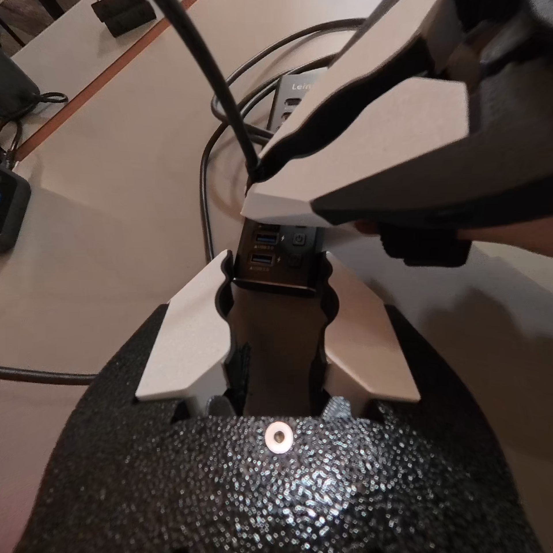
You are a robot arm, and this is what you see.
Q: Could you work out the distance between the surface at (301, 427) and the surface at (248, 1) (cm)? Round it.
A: roughly 40 cm
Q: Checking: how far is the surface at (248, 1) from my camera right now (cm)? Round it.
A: I'd estimate 26 cm.
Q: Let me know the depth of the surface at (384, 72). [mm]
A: 70 mm from the camera.
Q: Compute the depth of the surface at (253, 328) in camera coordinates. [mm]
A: Close to 147 mm.
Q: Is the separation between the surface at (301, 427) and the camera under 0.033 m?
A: No.
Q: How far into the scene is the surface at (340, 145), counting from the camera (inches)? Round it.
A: 3 in from the camera.
